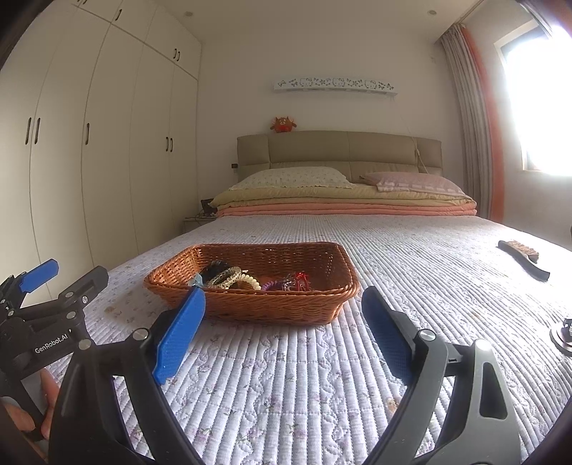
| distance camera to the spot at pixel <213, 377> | 0.176 metres |
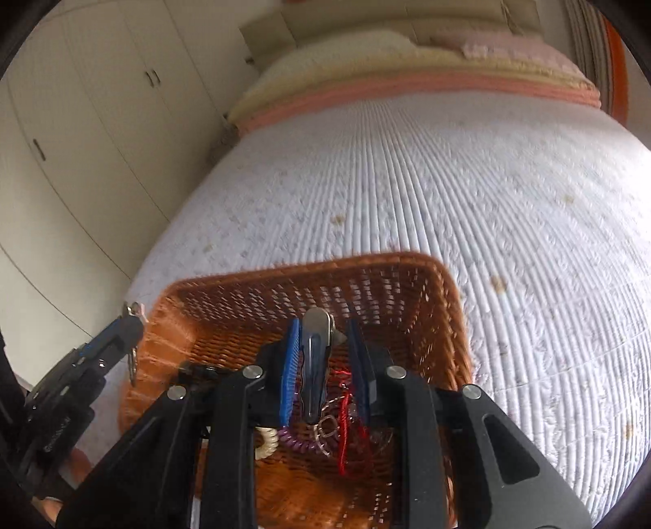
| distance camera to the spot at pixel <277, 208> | 0.399 metres |
